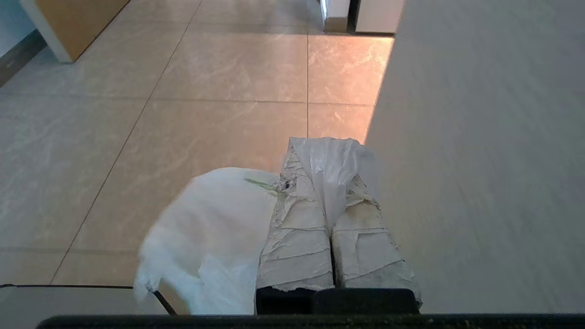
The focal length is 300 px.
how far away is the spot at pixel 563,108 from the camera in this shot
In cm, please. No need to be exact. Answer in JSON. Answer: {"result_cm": 10}
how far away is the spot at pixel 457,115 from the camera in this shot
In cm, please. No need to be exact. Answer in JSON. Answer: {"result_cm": 17}
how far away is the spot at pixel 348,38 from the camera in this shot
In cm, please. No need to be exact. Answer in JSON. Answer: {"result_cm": 148}
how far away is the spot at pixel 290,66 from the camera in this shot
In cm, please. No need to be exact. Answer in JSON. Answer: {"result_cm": 131}
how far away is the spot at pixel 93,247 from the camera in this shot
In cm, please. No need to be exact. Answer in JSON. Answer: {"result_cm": 77}
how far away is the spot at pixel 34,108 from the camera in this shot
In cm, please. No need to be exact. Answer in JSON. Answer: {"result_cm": 110}
